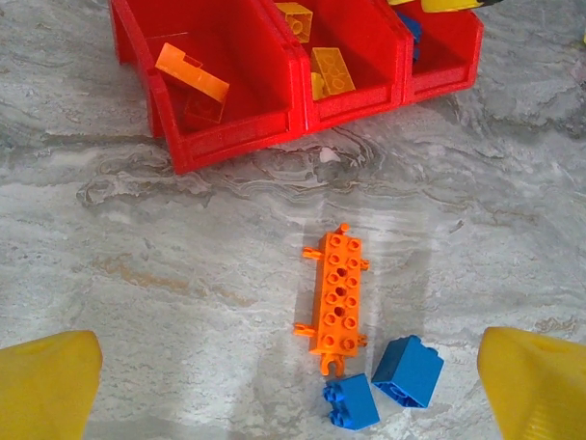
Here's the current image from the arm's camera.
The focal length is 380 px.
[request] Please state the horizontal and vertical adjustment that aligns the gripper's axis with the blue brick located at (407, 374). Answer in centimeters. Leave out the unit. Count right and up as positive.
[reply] (8.7, -15.2)
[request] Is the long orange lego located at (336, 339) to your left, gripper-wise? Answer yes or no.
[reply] No
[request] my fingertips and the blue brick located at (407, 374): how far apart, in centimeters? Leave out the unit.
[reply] 21.5
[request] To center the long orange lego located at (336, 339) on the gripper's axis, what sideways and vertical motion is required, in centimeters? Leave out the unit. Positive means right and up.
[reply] (3.8, -13.6)
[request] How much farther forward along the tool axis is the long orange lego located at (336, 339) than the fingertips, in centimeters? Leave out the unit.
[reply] 14.3
